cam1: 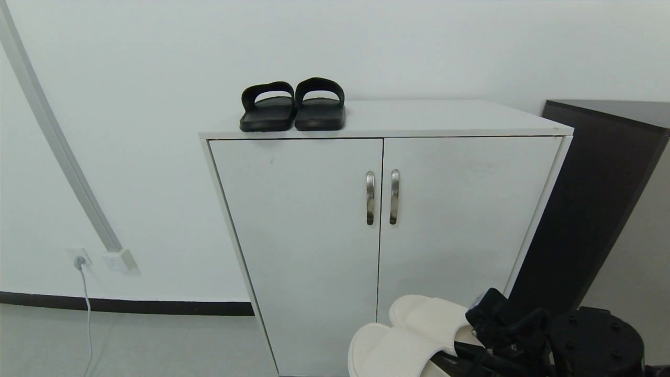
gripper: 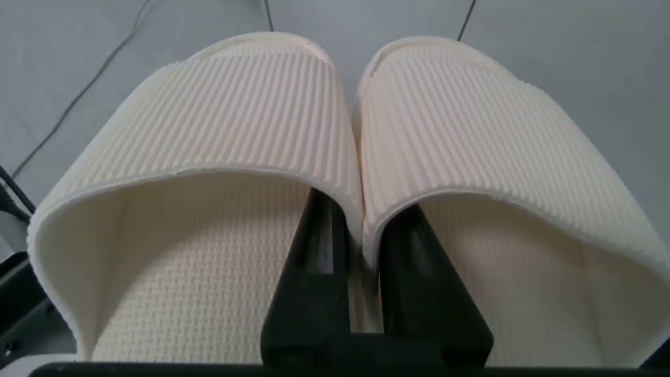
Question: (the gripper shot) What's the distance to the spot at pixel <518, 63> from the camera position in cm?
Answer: 39.9 centimeters

